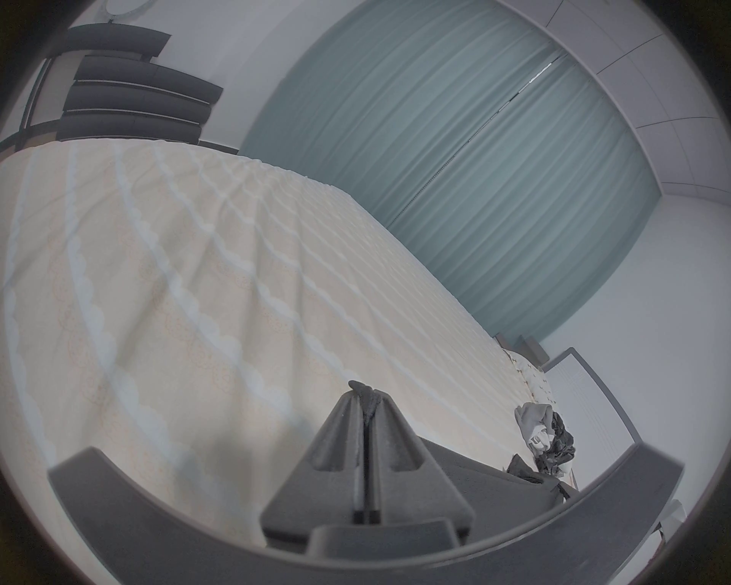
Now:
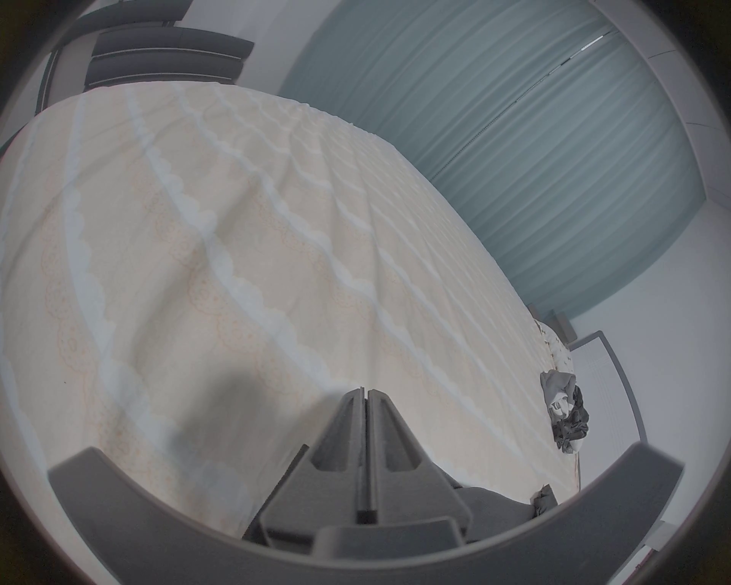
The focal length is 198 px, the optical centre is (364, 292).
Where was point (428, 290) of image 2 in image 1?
[370, 369]
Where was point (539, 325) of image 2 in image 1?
[509, 354]
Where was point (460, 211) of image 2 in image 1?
[419, 253]
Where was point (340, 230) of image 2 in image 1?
[259, 324]
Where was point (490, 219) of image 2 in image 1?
[449, 257]
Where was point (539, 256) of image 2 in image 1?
[501, 287]
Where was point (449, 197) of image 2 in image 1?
[408, 240]
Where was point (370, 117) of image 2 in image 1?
[330, 167]
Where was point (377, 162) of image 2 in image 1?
[326, 219]
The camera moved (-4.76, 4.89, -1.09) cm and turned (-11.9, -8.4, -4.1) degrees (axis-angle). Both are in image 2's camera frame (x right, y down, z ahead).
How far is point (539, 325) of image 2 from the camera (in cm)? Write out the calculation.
Match in image 1: (509, 354)
Lens distortion: too large to triangulate
Depth by eye ≈ 113.3 cm
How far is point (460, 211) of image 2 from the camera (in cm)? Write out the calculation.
Match in image 1: (419, 253)
Lens distortion: too large to triangulate
Depth by eye ≈ 133.5 cm
